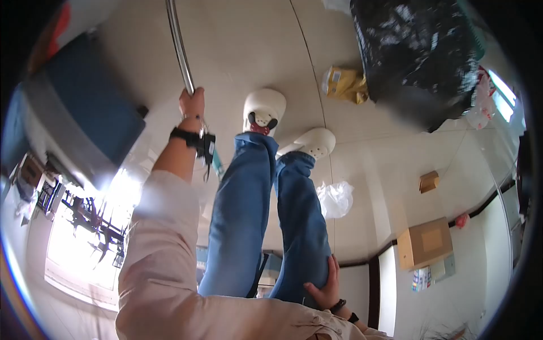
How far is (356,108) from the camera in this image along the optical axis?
437 mm

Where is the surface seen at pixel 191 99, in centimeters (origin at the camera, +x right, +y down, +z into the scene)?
(-16.3, -16.6, 32.4)

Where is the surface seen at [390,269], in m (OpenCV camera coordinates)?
(1.332, 1.002, 1.309)

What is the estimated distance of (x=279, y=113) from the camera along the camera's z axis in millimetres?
474

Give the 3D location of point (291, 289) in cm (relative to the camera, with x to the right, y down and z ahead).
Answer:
(6.2, 28.0, 36.1)

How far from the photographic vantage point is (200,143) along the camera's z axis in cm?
33.1

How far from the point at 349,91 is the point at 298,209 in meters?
0.358

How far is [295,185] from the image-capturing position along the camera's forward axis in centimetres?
50.5

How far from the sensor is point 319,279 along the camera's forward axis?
1.112ft

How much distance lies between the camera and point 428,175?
1.986ft

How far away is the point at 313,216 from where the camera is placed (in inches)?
17.19

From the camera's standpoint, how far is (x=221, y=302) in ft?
0.518

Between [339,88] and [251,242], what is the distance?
1.425 ft

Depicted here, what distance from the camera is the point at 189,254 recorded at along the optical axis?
187mm

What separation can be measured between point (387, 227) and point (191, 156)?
2.110 metres

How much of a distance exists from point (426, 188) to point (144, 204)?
1107 mm
